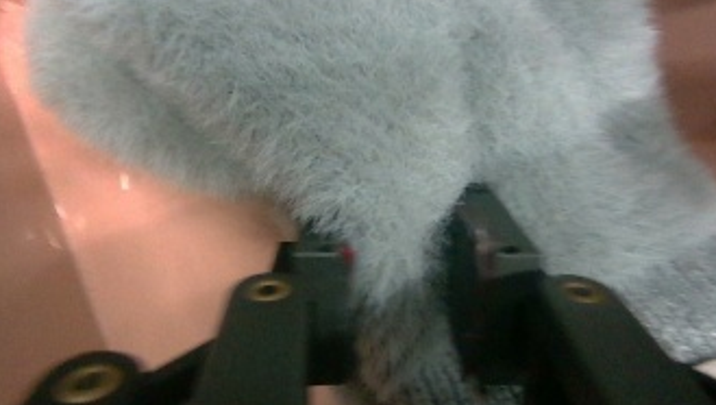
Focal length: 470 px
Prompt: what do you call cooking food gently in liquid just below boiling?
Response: simmering

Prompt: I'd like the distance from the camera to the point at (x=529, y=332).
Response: 6.9 centimetres

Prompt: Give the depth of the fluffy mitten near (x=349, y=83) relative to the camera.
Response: 8.2 centimetres

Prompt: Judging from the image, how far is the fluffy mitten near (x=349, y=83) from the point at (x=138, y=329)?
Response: 9.5 centimetres

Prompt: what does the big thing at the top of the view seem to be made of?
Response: soft, fluffy fabric

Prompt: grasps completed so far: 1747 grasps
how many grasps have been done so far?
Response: 1747 grasps have been completed so far.

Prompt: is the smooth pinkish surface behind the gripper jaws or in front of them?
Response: behind them

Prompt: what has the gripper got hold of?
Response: a grey fuzzy item

